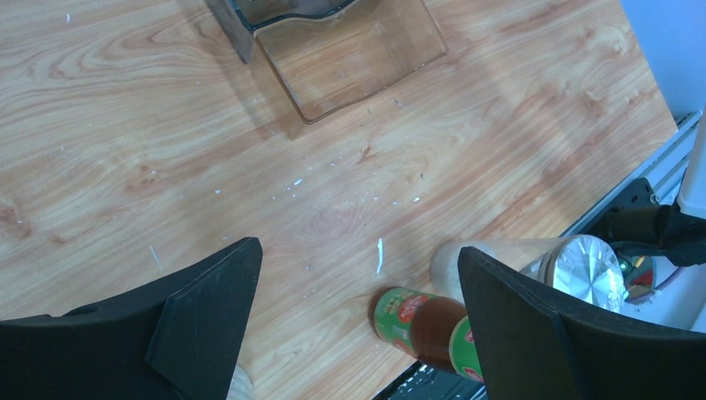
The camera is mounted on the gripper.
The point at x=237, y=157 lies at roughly 31.6 centimetres from the camera.
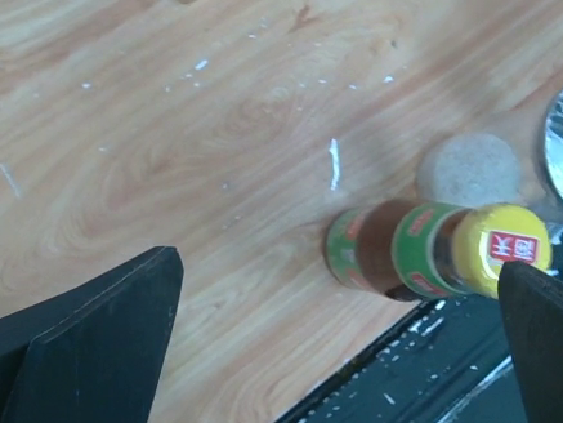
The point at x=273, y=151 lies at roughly 36.4 centimetres from the camera.
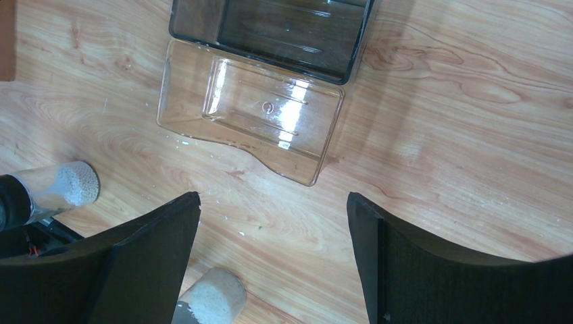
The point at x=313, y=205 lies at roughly 30.2 centimetres from the camera.
